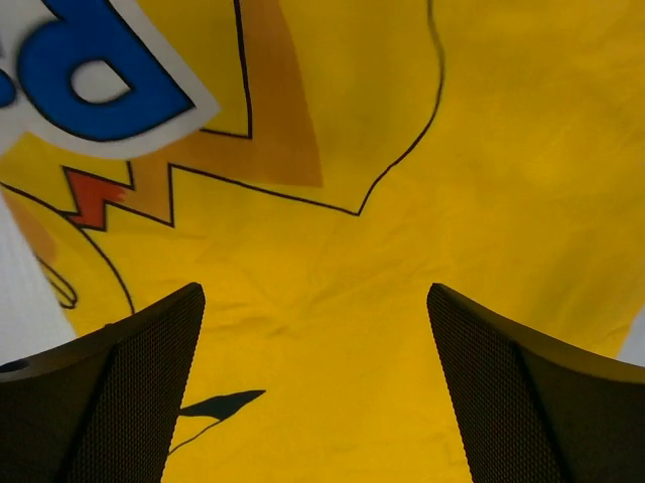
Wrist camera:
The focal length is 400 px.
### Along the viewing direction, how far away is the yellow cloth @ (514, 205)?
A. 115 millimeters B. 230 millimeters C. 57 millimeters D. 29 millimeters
B

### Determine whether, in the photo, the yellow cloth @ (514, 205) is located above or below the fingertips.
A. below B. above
B

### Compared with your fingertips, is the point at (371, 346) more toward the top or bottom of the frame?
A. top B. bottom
B

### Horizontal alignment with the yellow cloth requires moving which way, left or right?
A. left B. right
B

